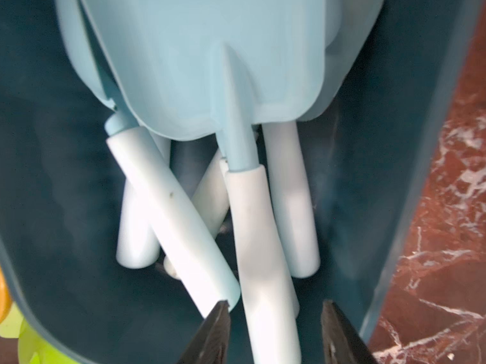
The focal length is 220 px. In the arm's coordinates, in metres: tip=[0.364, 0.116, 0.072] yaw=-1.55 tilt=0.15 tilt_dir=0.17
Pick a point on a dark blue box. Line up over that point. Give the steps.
Dark blue box: at (406, 160)
Where the gripper would land: (277, 298)
Gap right in the picture ≈ 0.045 m
Gap up in the picture ≈ 0.062 m
Picture right, in the arm's axes = (cos(yaw), sin(yaw)) = (cos(-1.55), sin(-1.55)) = (0.021, -1.000)
Picture up, in the arm's axes = (-sin(yaw), cos(yaw)) = (1.000, 0.021)
Move = gap right × picture right + gap up × picture up = 0.045 × (0.021, -1.000) + 0.062 × (1.000, 0.021) = (0.063, -0.044) m
Target = tip + move = (0.364, 0.116) + (0.063, -0.044) = (0.427, 0.072) m
Distance to move = √(0.063² + (-0.044)²) = 0.077 m
Already lined up (within 0.02 m)? 0.077 ≥ 0.02, so no
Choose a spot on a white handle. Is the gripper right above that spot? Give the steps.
White handle: at (259, 243)
Where the gripper would land: (277, 298)
Gap right in the picture ≈ -0.008 m
Gap up in the picture ≈ 0.024 m
Picture right, in the arm's axes = (cos(yaw), sin(yaw)) = (cos(-1.55), sin(-1.55)) = (0.021, -1.000)
Picture up, in the arm's axes = (-sin(yaw), cos(yaw)) = (1.000, 0.021)
Move = gap right × picture right + gap up × picture up = -0.008 × (0.021, -1.000) + 0.024 × (1.000, 0.021) = (0.024, 0.009) m
Target = tip + move = (0.364, 0.116) + (0.024, 0.009) = (0.388, 0.125) m
Distance to move = √(0.024² + 0.009²) = 0.026 m
Lined up (within 0.02 m)? 0.026 ≥ 0.02, so no
